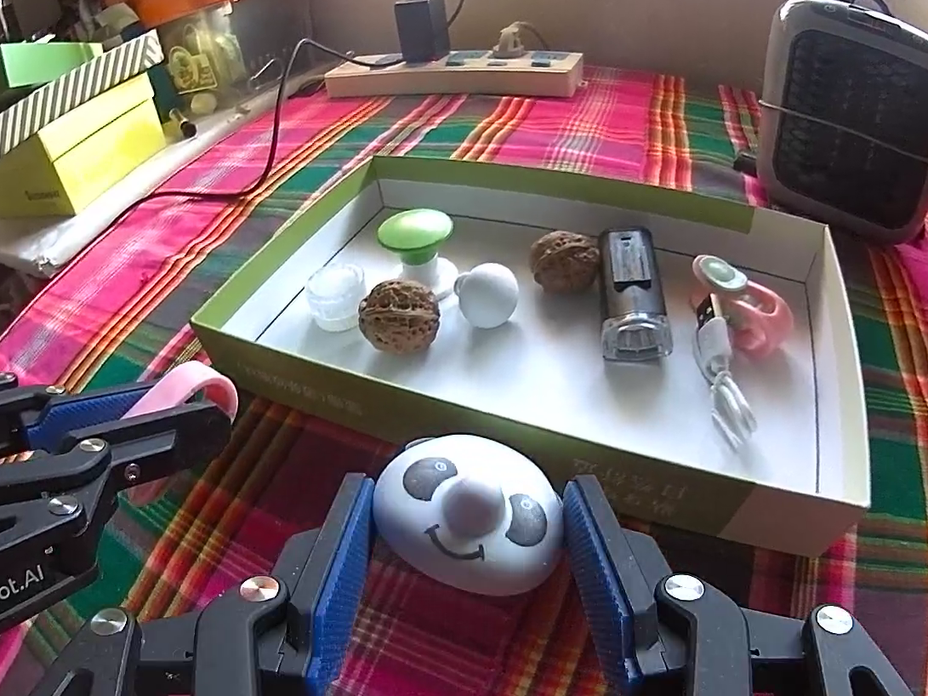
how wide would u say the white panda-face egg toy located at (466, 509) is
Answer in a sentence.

The real-world width of the white panda-face egg toy located at (466, 509) is close to 4.4 centimeters.

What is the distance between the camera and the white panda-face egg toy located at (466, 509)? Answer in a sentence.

Measured from the camera, the white panda-face egg toy located at (466, 509) is 10.5 centimeters away.

